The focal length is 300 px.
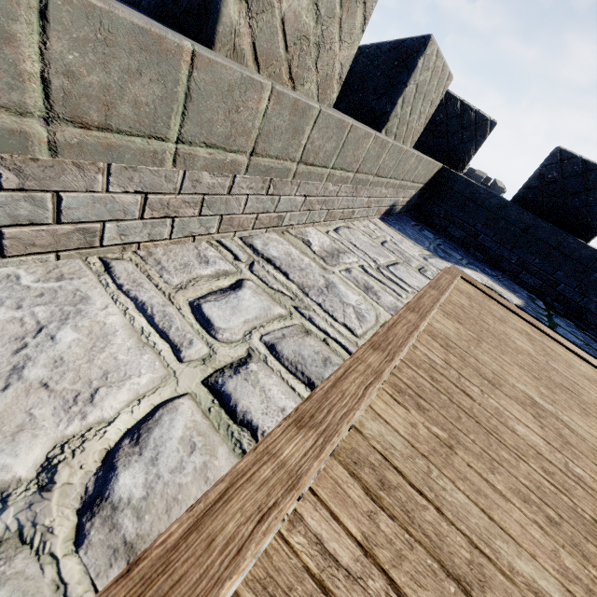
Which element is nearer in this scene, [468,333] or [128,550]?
[128,550]

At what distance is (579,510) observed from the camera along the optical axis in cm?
159

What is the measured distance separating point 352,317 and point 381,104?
283 cm

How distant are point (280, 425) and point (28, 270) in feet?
4.20

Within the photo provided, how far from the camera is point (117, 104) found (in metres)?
1.18

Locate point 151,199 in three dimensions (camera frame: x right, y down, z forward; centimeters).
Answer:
(-77, -52, 157)

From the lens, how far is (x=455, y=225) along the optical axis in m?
5.65

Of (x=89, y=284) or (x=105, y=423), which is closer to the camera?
(x=105, y=423)

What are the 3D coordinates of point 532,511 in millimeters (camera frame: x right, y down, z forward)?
(1134, 1034, 1448)

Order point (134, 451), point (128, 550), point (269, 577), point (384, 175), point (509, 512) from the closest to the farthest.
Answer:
1. point (128, 550)
2. point (269, 577)
3. point (134, 451)
4. point (509, 512)
5. point (384, 175)

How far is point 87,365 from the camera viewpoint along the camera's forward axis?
110cm

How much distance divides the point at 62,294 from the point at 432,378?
6.84ft

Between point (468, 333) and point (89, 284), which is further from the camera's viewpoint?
point (468, 333)

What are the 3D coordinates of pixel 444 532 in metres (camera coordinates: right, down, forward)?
(0.58, 0.93, 1.18)

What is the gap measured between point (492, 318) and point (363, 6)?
3.13m

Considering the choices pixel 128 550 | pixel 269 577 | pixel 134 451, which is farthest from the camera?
pixel 134 451

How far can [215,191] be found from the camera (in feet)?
6.13

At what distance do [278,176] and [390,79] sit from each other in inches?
89.9

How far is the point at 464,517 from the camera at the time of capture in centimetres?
127

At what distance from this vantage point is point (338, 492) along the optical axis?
3.70 feet

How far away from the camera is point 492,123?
5.43 metres

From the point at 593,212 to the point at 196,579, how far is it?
6.68m

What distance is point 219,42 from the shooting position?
159cm
